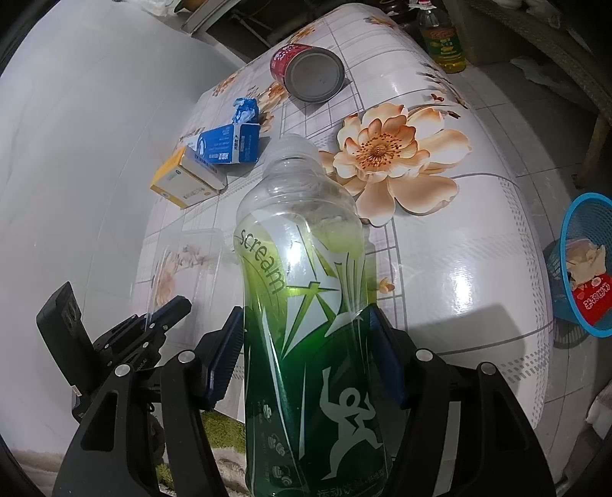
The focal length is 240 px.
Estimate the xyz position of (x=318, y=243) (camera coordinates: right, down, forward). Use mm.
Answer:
(6, -4, 99)

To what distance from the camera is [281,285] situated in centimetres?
9.5

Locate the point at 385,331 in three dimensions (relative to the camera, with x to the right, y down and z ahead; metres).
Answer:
(0.034, 0.033, 0.090)

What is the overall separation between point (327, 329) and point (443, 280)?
0.223 ft

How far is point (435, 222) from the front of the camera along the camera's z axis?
11.8cm

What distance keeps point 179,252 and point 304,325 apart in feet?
0.944

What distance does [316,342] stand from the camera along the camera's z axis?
8.6 cm

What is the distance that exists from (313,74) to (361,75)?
54 mm

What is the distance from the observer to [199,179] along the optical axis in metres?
0.257

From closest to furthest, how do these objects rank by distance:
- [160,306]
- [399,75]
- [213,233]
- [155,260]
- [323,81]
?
[399,75], [323,81], [213,233], [160,306], [155,260]

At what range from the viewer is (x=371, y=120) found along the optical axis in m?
0.168

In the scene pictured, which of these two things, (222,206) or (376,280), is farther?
(222,206)

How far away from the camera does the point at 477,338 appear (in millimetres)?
86

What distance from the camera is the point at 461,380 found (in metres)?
0.062

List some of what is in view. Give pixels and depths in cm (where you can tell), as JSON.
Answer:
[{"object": "green bottle", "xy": [306, 306], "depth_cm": 9.1}, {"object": "blue basket", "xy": [585, 263]}]

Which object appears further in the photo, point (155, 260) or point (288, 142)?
point (155, 260)

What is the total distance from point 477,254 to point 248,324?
12.1 centimetres

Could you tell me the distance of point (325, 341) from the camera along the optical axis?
0.087 meters
